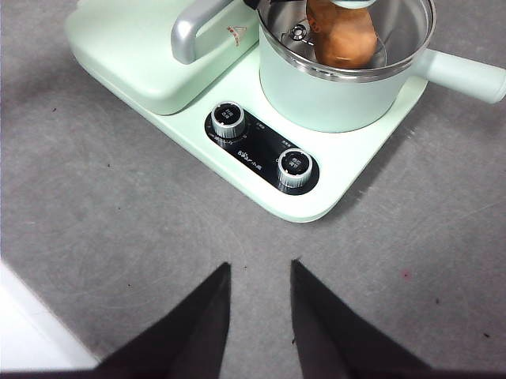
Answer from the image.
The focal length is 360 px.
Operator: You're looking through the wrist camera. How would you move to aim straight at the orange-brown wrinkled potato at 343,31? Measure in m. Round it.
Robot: 0.07m to the right, then 0.09m up
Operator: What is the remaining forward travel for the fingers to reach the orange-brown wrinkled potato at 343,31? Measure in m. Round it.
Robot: Approx. 0.25m
